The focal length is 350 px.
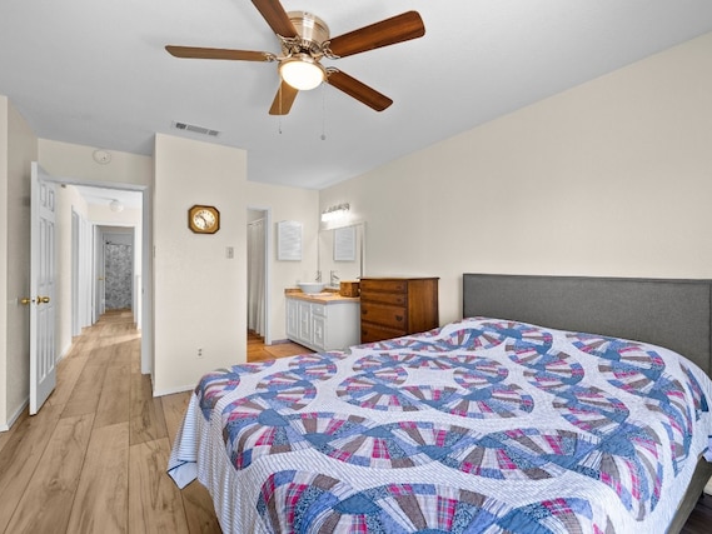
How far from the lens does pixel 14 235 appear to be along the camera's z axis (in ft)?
9.36

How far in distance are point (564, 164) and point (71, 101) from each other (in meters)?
3.66

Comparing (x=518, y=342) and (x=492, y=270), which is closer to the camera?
(x=518, y=342)

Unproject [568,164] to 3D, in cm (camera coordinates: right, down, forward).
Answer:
(151, -73, 240)

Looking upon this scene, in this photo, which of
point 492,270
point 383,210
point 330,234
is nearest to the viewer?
point 492,270

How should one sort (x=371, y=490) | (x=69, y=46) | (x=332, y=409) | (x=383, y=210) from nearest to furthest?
1. (x=371, y=490)
2. (x=332, y=409)
3. (x=69, y=46)
4. (x=383, y=210)

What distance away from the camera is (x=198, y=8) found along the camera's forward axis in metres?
1.72

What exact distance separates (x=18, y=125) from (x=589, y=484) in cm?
424

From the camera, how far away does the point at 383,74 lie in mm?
2246

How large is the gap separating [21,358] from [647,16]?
16.0 ft

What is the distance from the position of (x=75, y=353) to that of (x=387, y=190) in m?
4.70

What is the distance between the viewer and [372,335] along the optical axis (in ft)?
12.0

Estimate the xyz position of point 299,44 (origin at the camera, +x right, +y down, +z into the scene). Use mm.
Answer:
(-252, -1017, 1608)

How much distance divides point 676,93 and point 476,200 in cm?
143

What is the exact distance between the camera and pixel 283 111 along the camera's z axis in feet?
7.36

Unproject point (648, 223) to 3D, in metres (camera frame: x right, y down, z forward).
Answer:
(1.77, -0.26, 2.02)

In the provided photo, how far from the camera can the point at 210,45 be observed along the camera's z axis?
2.00m

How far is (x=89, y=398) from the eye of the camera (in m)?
3.30

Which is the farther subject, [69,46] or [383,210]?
[383,210]

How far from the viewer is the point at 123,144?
357 cm

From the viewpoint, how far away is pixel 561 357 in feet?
6.43

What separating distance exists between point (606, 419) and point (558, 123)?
208 cm
